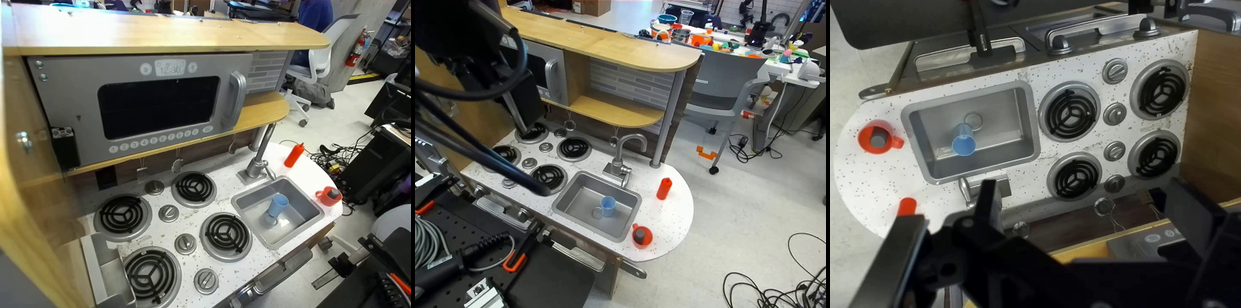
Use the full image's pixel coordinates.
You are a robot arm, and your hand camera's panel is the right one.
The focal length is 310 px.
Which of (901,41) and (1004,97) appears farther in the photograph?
(1004,97)

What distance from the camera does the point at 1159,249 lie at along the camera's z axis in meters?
0.473

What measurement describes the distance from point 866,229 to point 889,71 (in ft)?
2.263

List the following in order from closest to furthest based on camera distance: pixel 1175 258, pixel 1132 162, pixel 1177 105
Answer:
pixel 1175 258 < pixel 1177 105 < pixel 1132 162

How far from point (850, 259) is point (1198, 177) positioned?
1405 mm

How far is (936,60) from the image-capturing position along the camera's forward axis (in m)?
0.641

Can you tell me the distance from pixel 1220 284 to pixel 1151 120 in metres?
0.687

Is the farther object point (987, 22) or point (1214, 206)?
point (987, 22)

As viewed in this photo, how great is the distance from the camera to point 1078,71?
618 mm

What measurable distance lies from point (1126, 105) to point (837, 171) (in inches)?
23.53

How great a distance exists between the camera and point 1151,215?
2.397ft

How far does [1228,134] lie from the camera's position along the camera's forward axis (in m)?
0.631

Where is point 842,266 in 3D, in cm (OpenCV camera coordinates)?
(-85.1, 49.8, 137.0)

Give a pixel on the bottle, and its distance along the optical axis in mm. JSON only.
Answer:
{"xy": [906, 207], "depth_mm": 642}

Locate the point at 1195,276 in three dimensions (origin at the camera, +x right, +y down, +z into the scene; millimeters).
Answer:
(40, 31, 80)

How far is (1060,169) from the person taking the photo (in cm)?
69.7

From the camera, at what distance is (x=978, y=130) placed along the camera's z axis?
0.691 m

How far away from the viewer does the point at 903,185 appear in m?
0.638
